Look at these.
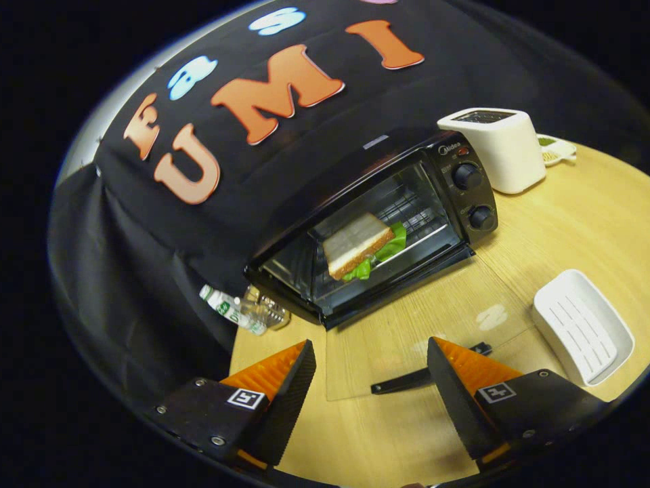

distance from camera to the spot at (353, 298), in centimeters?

32.2 cm.

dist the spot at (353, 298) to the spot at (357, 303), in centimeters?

1.2 cm.

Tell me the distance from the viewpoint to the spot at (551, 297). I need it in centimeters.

11.9 cm.

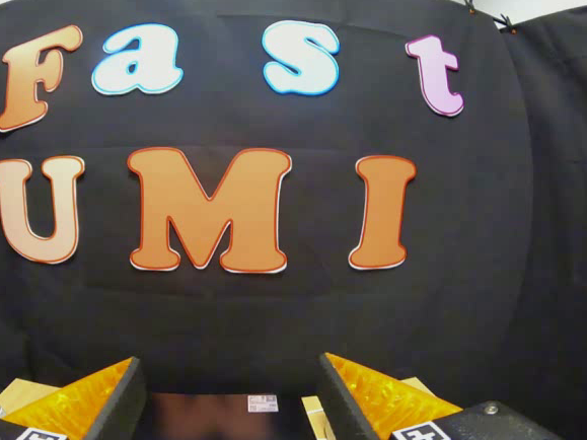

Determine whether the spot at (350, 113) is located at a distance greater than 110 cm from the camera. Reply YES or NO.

NO.

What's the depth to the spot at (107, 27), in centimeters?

64.0 cm.

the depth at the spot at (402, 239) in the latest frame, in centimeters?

81.9 cm.

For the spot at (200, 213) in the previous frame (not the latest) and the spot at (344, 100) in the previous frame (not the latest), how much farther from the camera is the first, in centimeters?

25.7 cm.

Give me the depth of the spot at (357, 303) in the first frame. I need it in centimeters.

31.4 cm.

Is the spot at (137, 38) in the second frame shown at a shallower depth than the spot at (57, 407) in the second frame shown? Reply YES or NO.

NO.

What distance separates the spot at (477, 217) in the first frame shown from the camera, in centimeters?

22.8 cm.

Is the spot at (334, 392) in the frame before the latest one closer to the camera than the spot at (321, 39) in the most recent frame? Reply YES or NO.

YES.

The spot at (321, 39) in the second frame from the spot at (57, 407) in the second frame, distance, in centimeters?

93.1 cm.

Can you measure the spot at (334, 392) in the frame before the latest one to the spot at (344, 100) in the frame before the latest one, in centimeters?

78.9 cm.

